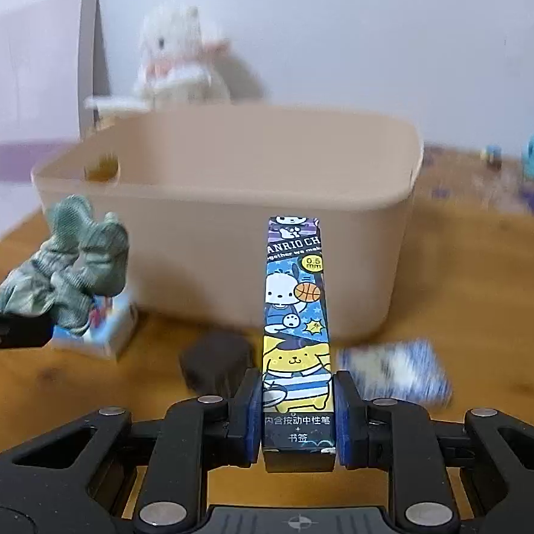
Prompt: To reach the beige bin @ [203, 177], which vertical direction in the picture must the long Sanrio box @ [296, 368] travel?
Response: Up

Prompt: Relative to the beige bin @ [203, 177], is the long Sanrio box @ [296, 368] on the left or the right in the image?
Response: Right

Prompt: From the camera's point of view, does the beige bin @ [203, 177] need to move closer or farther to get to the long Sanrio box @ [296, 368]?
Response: Closer

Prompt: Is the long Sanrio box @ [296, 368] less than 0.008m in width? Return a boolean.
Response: False

